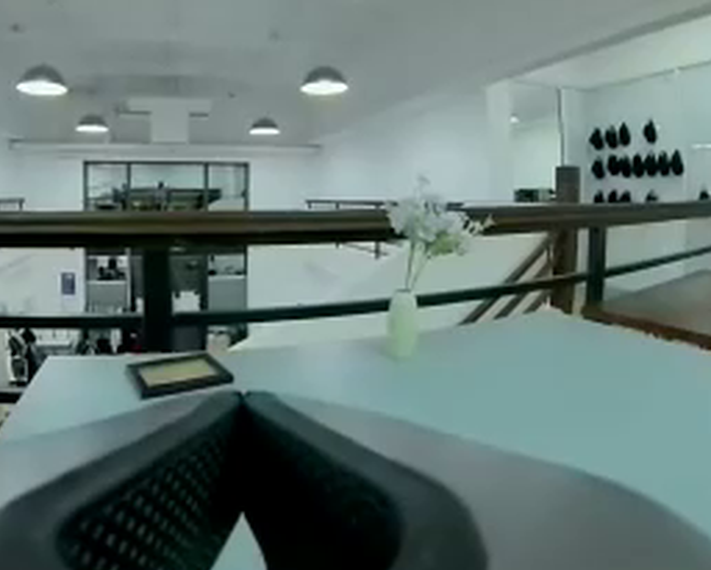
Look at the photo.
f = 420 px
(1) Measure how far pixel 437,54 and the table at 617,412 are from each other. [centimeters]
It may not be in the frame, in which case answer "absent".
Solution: The segment joining pixel 437,54 and the table at 617,412 has a length of 412 centimeters.
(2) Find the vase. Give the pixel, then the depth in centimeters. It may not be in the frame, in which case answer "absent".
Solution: 404,318, 79 centimeters
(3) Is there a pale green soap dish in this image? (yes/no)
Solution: No.
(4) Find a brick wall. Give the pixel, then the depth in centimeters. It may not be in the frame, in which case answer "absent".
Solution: absent
